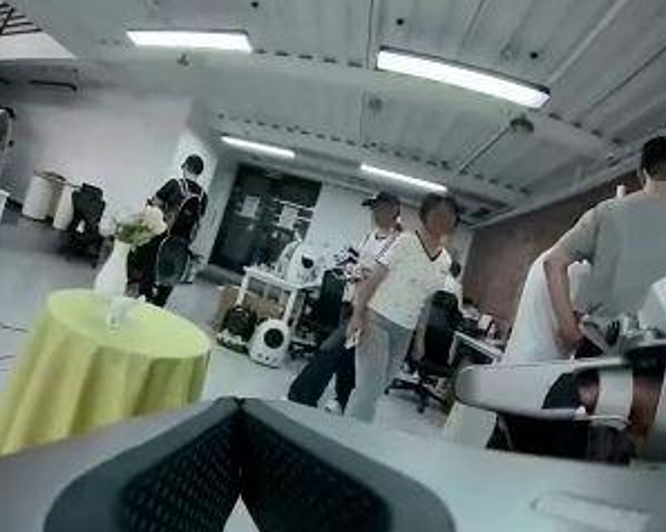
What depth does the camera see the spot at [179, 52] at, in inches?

118.9 inches

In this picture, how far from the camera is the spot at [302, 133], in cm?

488.6 centimeters

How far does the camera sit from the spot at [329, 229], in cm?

527.8 centimeters

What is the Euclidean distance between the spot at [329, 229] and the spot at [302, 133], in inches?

60.0 inches

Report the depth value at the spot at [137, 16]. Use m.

2.456 meters

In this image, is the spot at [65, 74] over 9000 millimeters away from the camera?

no

